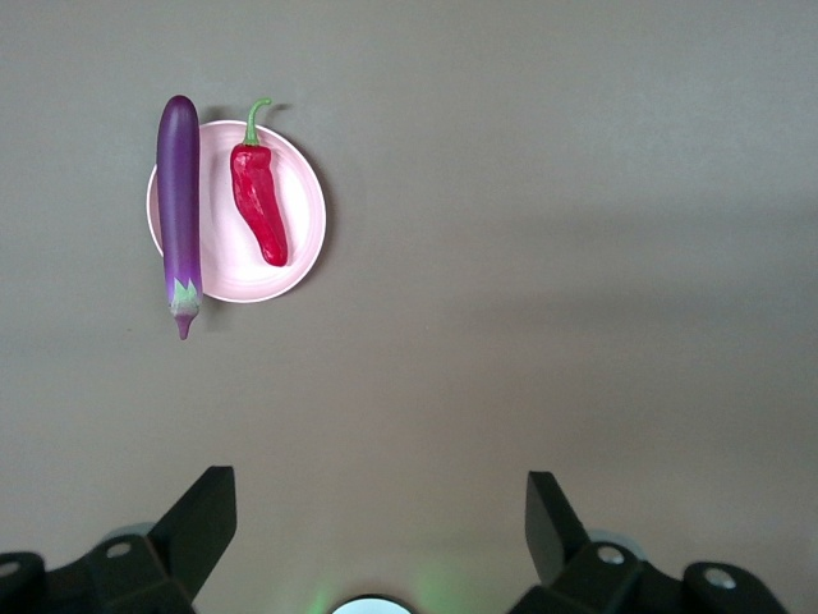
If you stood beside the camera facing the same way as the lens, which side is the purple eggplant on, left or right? Left.
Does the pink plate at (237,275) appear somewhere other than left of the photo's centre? No.
